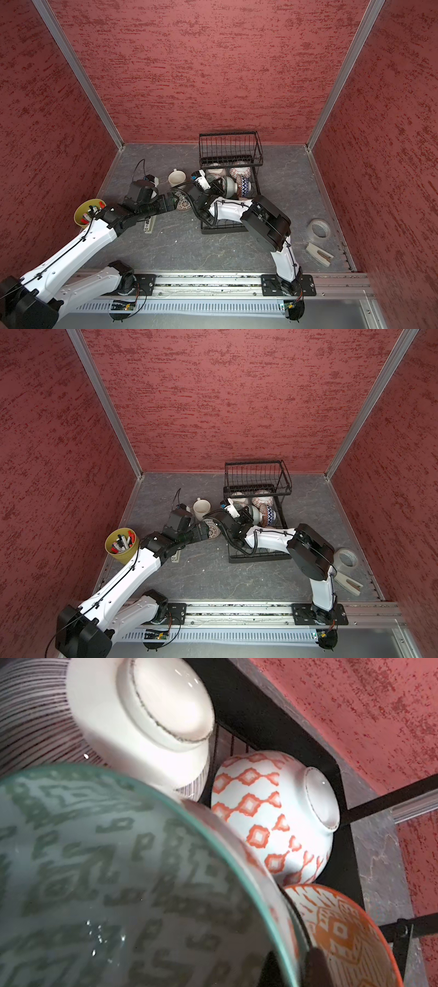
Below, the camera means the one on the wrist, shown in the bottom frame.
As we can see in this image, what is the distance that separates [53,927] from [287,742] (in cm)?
22.2

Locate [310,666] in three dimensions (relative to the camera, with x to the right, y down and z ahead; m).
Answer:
(0.123, -0.199, 0.437)

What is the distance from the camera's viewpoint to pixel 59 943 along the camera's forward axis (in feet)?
0.49

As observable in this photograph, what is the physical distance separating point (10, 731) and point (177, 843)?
0.08 m

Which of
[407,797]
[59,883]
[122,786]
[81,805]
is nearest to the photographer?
[122,786]

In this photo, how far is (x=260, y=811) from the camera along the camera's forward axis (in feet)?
0.76

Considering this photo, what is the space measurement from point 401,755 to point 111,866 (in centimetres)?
56.5

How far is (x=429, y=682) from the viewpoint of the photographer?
0.43 meters

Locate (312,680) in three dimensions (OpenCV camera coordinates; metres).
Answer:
(0.132, -0.187, 0.456)

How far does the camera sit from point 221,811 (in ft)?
0.80

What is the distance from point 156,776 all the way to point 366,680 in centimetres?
39.6

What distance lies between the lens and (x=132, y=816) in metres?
0.13

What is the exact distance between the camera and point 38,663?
15.6cm

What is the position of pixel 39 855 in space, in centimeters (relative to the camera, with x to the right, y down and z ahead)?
(-5.7, 0.9, 13.3)

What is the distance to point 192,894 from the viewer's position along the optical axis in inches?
5.48

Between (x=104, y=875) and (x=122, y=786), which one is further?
(x=104, y=875)

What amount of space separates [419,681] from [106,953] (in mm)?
482

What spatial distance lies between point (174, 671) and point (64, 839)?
8.7cm

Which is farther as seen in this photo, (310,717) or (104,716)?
(310,717)

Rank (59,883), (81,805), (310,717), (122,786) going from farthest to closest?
1. (310,717)
2. (59,883)
3. (81,805)
4. (122,786)

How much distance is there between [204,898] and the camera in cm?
13.7

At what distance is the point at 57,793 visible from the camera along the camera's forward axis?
0.11 meters
